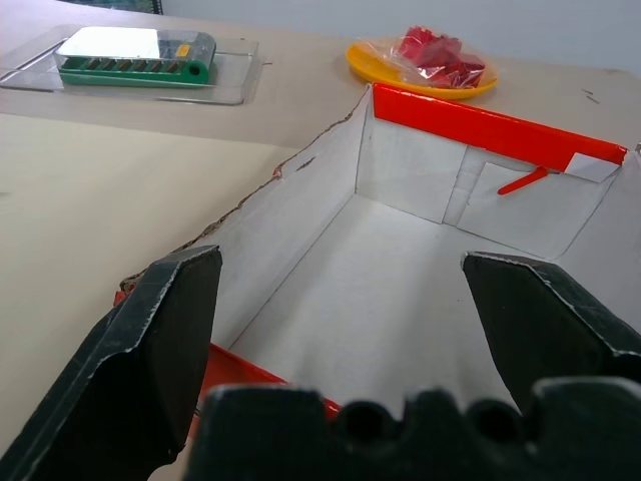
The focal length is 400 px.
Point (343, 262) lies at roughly 241 mm from the camera.
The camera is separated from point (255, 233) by 167 mm.
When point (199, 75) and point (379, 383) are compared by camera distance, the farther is point (199, 75).
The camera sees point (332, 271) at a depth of 235 mm.
